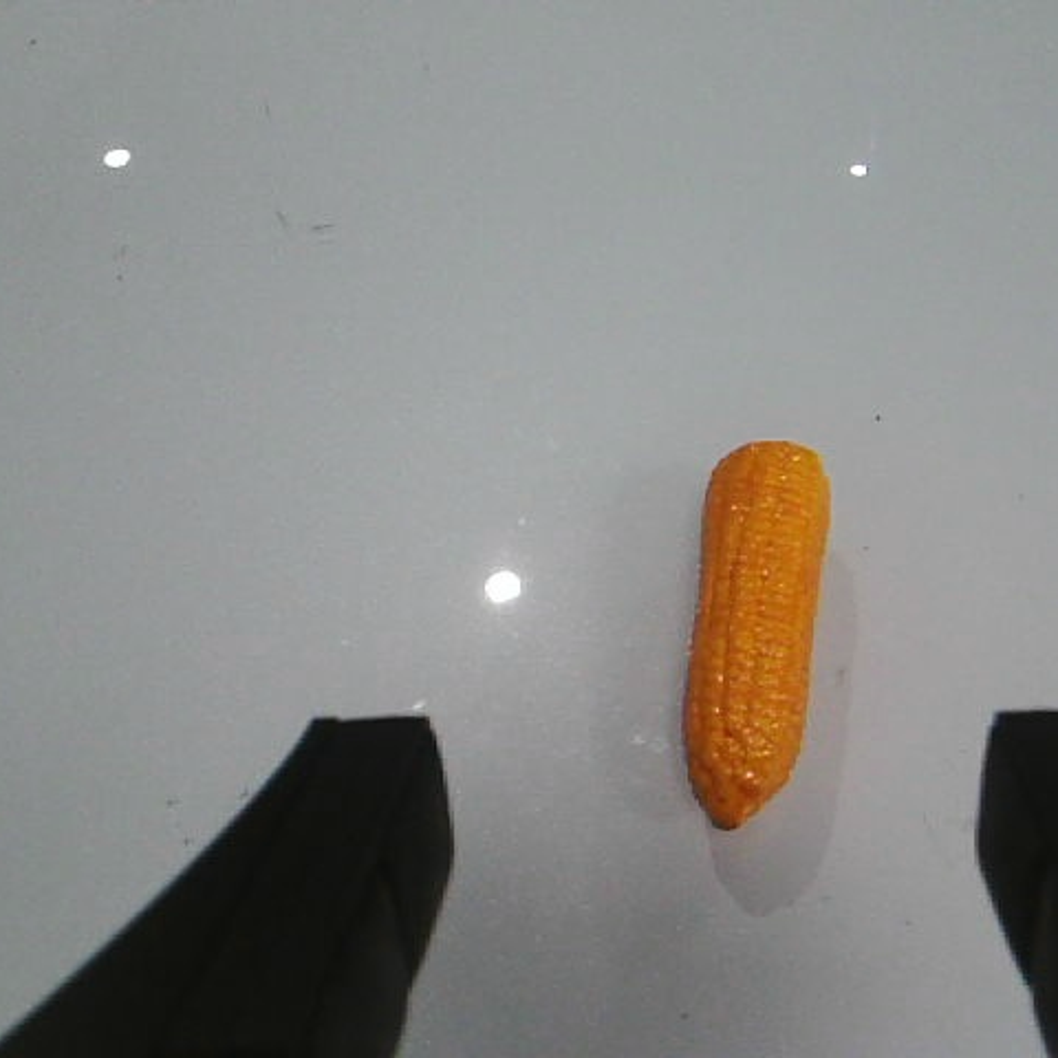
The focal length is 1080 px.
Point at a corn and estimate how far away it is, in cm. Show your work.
Pixel: (770, 494)
Edges: (736, 824), (773, 442)
Span in pixels = sqrt((773 - 736)^2 + (824 - 442)^2) = 384 px
Physical span: about 12.9 cm
Distance = focal length * physical span / span in pixels = 1080 * 12.9 / 384 = 36.3 cm
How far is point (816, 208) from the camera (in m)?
0.518
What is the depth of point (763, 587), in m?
0.344
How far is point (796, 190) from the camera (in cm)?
52.6
